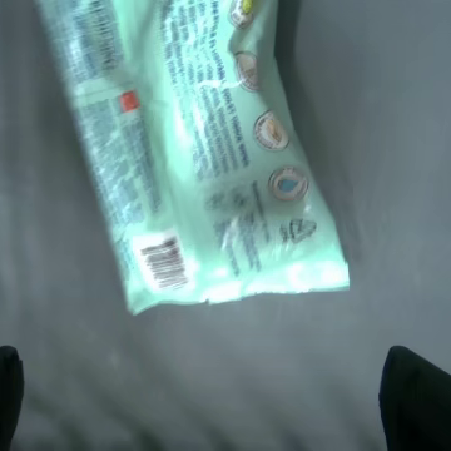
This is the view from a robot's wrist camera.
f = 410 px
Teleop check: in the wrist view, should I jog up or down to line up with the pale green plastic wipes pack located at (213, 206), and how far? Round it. 2 cm up
